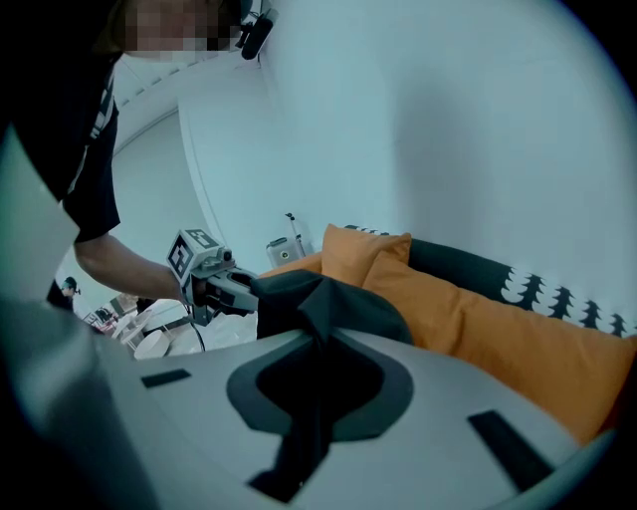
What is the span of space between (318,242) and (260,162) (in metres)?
0.97

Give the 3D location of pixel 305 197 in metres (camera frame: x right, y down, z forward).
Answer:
(-0.159, -0.474, 1.215)

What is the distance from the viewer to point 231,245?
4.407 ft

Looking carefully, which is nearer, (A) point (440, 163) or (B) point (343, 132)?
(A) point (440, 163)

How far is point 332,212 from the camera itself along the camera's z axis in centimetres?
88.4

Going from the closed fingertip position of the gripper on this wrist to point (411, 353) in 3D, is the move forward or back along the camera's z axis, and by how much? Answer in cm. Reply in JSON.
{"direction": "back", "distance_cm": 3.9}

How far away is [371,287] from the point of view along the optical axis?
29.3cm

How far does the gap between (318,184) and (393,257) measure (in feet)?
2.52

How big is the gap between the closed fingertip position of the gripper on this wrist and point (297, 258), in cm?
119.2

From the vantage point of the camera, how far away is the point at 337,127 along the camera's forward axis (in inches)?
21.42

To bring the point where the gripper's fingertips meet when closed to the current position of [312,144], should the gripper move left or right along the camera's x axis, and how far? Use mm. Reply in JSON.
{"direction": "left", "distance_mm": 68}

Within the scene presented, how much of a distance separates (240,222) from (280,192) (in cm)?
48.1

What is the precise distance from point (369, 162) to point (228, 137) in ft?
5.00

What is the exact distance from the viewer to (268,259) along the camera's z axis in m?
1.46

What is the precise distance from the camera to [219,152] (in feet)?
3.72

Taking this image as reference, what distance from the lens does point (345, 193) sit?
2.306ft

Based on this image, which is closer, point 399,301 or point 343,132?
point 399,301

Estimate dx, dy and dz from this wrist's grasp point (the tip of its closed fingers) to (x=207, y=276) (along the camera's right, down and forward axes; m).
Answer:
(-0.168, -0.019, 0.085)

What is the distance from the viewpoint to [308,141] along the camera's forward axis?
0.84m

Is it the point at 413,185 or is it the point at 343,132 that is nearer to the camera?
the point at 413,185

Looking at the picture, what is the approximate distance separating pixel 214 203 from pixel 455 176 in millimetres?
1692

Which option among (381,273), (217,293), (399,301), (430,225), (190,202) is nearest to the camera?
(217,293)

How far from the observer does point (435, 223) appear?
33.9 cm

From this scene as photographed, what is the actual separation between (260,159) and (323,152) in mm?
891

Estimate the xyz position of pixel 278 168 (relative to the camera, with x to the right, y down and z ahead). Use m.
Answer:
(-0.446, -0.829, 1.316)

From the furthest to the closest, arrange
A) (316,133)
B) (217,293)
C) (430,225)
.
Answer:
(316,133)
(430,225)
(217,293)

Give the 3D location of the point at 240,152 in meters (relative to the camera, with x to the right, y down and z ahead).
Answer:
(-0.817, -0.988, 1.196)
